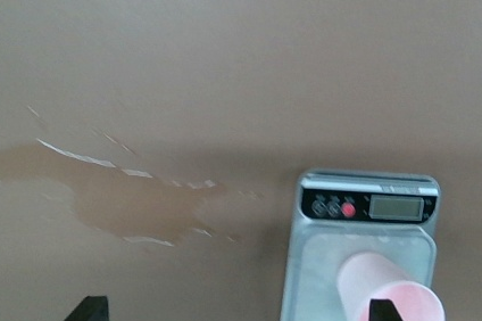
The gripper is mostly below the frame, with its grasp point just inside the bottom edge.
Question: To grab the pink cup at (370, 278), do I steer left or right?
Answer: Hmm, right.

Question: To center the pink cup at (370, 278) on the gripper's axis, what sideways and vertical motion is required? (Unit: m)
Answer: Shift 0.097 metres right and 0.073 metres down.

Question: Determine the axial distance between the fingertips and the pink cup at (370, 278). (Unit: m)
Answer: Around 0.207 metres to go.

